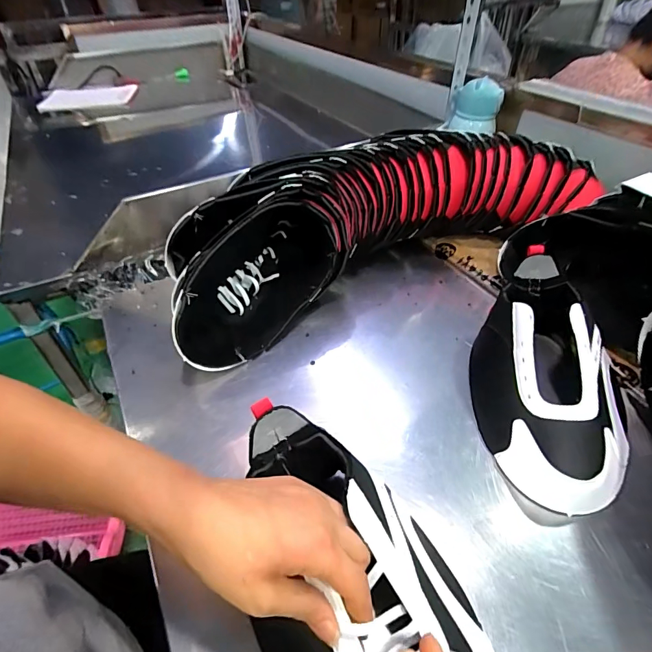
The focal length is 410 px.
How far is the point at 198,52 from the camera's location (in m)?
1.63

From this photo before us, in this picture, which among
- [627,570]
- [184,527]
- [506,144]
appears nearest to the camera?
[184,527]

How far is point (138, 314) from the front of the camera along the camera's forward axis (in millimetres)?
573

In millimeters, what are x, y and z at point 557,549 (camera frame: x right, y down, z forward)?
(189, 182, 335)

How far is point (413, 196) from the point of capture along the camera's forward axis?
22.98 inches

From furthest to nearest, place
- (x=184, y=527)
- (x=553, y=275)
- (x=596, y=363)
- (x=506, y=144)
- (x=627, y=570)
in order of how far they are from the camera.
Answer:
(x=506, y=144) → (x=553, y=275) → (x=596, y=363) → (x=627, y=570) → (x=184, y=527)

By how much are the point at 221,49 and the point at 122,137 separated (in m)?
0.53

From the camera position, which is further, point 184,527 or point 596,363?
point 596,363

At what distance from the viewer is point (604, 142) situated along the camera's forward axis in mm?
612

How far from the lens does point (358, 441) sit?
0.41m

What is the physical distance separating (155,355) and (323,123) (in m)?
1.05

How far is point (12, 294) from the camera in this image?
0.60 m

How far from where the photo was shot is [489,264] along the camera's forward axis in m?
0.60

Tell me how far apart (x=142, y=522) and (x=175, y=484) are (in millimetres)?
25

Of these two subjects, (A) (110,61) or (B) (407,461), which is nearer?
(B) (407,461)

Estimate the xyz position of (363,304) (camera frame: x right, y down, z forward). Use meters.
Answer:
(0.053, -0.029, 0.575)

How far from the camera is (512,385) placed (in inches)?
16.03

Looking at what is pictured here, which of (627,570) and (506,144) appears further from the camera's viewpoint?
(506,144)

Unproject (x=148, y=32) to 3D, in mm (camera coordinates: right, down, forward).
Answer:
(-715, -1178, 1650)

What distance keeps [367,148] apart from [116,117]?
4.764ft

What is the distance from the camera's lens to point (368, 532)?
0.28 m

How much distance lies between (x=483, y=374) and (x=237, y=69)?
1.75 metres

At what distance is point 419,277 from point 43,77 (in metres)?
1.81
